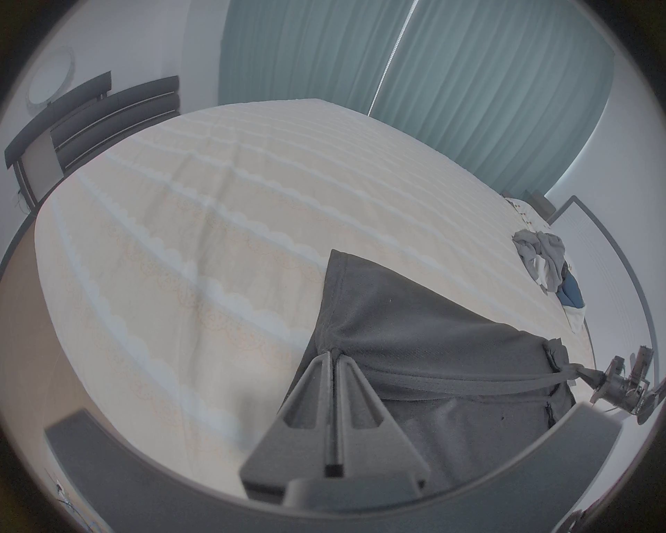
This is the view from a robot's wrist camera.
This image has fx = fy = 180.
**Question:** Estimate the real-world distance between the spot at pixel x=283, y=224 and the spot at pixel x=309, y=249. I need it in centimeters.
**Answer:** around 4.3 cm

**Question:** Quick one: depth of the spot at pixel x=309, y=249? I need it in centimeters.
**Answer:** around 17.9 cm

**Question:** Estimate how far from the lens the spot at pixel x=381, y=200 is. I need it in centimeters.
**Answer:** around 27.6 cm

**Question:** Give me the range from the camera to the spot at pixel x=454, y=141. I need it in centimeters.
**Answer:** around 107.2 cm

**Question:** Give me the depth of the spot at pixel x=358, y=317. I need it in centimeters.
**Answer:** around 13.7 cm

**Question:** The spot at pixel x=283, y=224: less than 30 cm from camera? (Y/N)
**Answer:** Y

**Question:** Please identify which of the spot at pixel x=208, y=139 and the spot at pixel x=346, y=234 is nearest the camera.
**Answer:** the spot at pixel x=346, y=234

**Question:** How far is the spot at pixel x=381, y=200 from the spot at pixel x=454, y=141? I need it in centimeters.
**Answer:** around 149.0 cm

